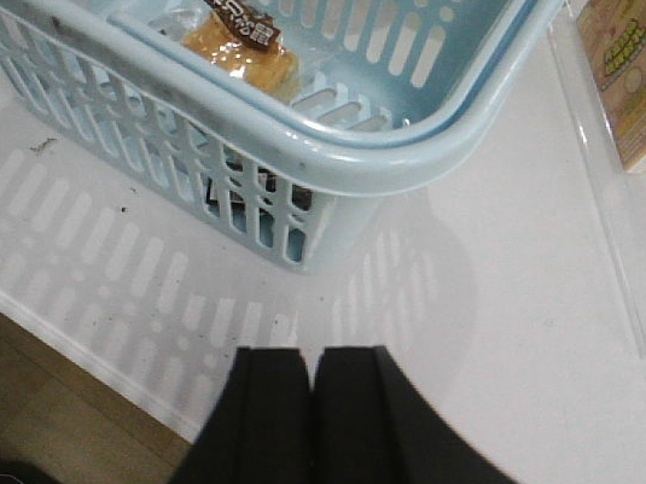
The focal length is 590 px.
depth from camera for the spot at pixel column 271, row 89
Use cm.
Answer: 39 cm, roughly.
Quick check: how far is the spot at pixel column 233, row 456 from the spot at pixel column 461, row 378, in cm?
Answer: Straight line: 31 cm.
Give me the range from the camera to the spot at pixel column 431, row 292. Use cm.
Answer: Roughly 40 cm.
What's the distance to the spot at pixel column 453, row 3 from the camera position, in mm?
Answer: Roughly 370 mm.
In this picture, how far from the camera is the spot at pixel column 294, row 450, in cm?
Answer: I'd say 8 cm.
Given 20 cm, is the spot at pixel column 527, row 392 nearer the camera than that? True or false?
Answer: False
